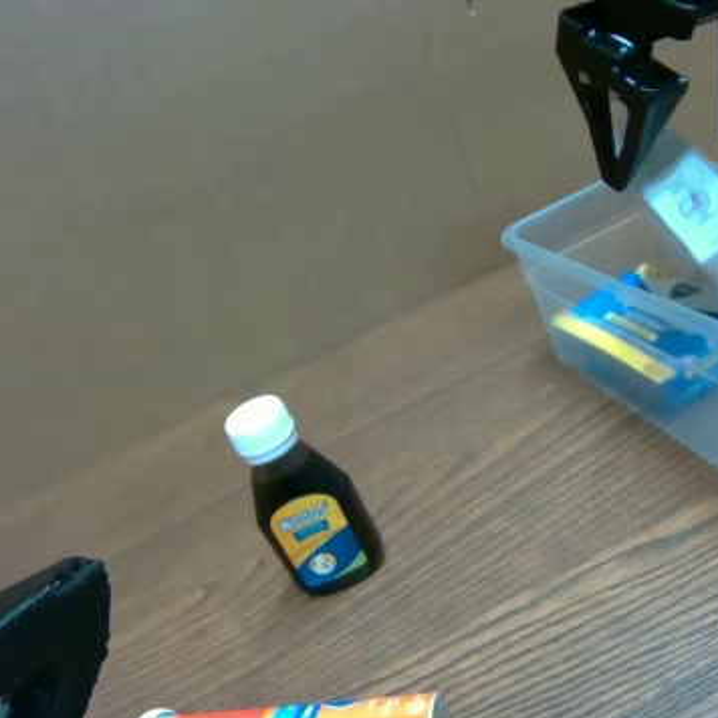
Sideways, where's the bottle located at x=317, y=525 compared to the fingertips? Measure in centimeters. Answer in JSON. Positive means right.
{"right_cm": -5.1}
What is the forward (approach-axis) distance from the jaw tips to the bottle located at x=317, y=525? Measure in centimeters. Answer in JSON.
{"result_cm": 18.7}
